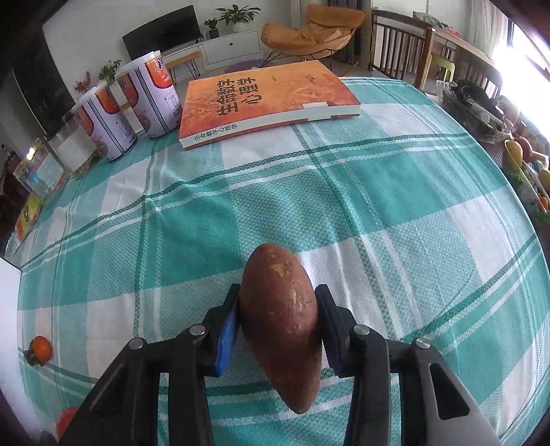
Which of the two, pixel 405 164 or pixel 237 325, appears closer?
pixel 237 325

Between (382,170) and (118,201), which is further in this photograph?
(118,201)

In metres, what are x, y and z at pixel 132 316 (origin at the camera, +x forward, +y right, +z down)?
(0.125, -0.112, 0.062)

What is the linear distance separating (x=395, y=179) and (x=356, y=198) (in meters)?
0.045

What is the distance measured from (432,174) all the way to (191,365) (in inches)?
8.95

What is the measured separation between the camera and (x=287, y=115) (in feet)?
0.625

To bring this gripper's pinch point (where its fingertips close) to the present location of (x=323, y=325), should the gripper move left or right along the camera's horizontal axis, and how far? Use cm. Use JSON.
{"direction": "right", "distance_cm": 2.0}

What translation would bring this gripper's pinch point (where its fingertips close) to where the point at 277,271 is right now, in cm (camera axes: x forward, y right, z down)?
(-3.3, -0.2, -2.0)

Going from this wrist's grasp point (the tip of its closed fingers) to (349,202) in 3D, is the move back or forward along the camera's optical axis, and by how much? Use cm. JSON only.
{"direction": "forward", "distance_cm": 2.0}

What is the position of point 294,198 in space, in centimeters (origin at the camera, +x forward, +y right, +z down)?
(15.8, 1.2, -2.9)

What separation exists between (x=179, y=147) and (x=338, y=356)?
0.800 ft

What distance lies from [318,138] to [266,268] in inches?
5.95

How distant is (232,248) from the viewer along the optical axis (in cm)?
14.3

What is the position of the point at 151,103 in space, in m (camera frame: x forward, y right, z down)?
(0.185, -0.154, -0.162)

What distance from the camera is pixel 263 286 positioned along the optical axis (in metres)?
0.093

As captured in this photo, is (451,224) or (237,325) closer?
(237,325)

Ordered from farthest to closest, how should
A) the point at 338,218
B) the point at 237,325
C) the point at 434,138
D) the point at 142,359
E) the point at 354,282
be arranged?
the point at 434,138 → the point at 338,218 → the point at 354,282 → the point at 237,325 → the point at 142,359

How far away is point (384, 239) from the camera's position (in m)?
0.134

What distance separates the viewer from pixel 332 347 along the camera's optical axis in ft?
0.247

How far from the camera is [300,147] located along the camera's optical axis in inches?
7.27

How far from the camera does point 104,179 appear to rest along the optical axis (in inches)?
8.34

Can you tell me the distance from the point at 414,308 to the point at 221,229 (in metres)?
0.145

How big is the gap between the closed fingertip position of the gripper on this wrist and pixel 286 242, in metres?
0.034

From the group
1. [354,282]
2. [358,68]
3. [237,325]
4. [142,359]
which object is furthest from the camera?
[358,68]

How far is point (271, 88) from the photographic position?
0.207 meters

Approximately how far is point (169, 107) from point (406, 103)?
0.329 meters

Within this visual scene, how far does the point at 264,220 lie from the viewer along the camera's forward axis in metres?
0.151
